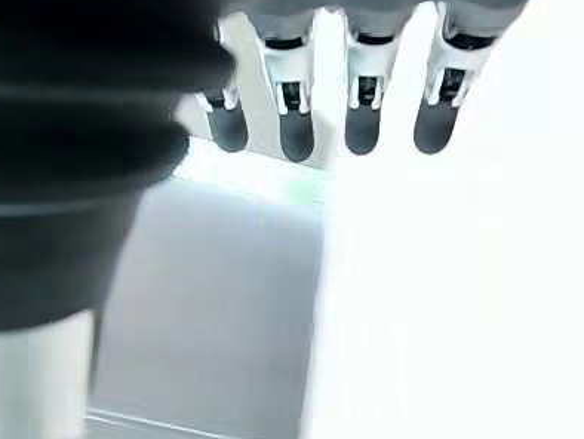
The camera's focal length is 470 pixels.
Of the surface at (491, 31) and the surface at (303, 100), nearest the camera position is the surface at (491, 31).
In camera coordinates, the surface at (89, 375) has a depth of 7.4cm.
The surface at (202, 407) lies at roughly 109.1cm from the camera.
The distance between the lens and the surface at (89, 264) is 6.5cm.
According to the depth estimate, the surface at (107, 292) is 7.1cm from the camera.
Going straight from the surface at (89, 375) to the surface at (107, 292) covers 1.5cm.
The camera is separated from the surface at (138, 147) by 6.1cm.
